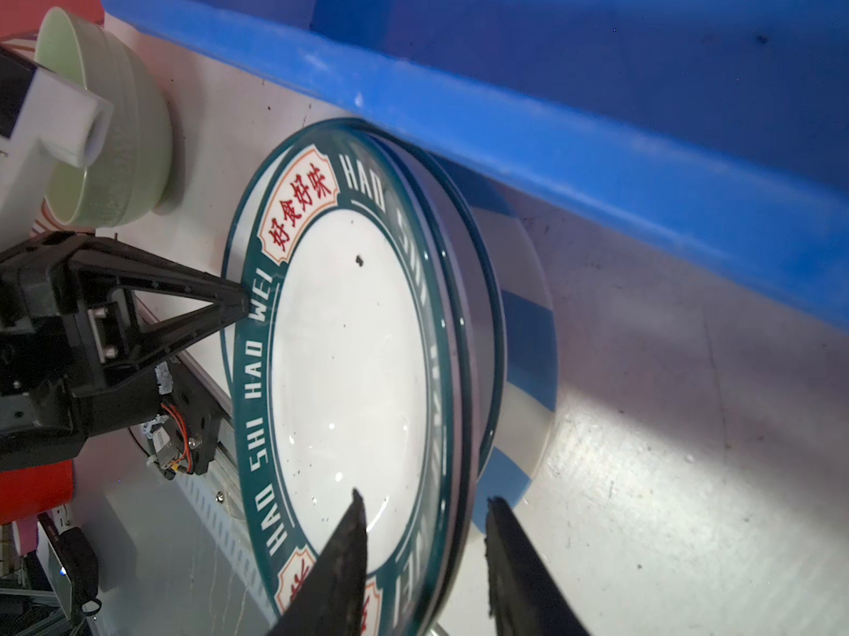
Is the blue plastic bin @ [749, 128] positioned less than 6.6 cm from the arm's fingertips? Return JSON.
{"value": false}
